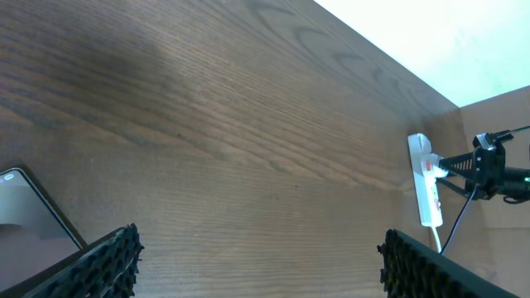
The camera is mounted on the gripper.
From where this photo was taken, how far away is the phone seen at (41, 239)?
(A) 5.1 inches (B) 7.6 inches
B
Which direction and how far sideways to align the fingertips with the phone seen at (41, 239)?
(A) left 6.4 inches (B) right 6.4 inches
A
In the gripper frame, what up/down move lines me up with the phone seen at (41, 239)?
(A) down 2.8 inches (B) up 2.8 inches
A
